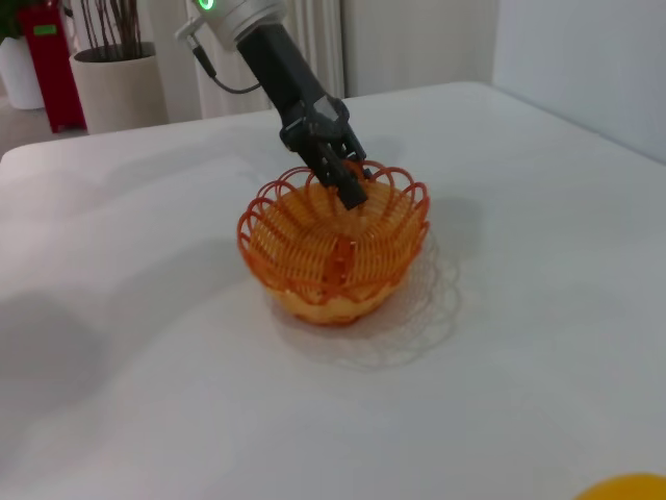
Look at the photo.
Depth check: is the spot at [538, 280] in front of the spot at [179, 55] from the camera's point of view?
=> Yes
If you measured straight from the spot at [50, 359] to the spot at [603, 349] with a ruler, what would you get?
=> 320 mm
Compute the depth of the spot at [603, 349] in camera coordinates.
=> 359 mm
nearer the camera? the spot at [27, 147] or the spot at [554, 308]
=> The spot at [554, 308]
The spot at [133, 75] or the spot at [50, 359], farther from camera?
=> The spot at [133, 75]
